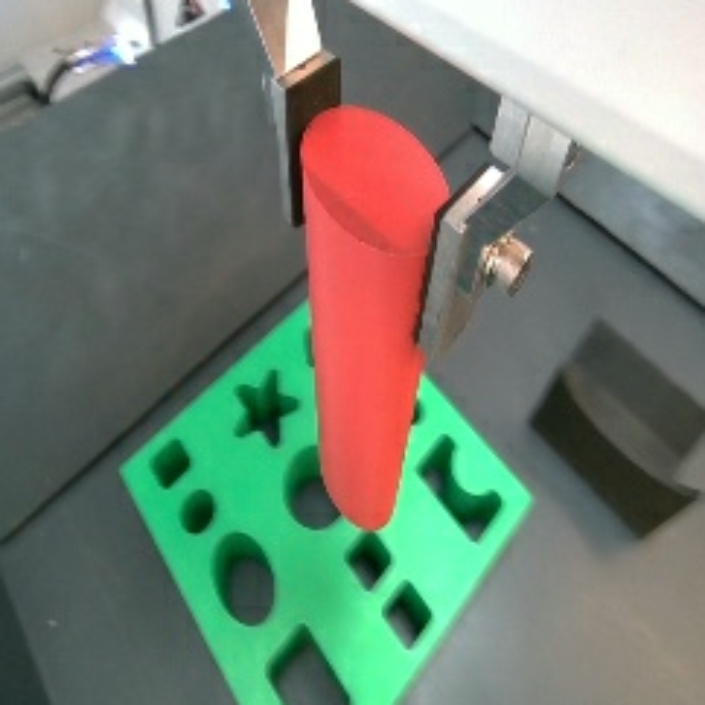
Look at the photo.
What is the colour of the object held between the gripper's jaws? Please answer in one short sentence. The object held between the jaws is red.
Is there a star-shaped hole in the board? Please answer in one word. Yes
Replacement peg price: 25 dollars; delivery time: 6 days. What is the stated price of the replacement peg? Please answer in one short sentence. The replacement peg is priced at 25 dollars.
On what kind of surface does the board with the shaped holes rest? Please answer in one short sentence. The board rests on a flat, dark grey surface.
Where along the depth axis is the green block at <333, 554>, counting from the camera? 0.331 m
